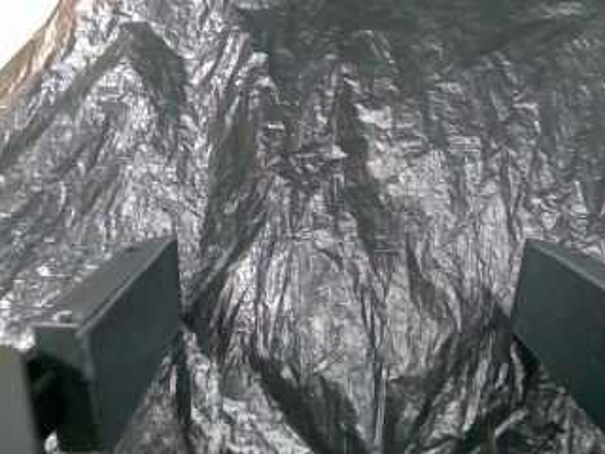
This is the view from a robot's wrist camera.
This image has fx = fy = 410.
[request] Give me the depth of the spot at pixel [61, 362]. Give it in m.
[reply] 0.062 metres
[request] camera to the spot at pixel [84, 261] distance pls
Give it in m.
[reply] 0.116 metres
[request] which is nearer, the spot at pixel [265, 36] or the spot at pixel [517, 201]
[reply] The spot at pixel [517, 201]
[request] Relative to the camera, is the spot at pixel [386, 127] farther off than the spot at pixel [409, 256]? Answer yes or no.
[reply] Yes
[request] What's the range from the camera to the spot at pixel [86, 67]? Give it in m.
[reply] 0.166 metres
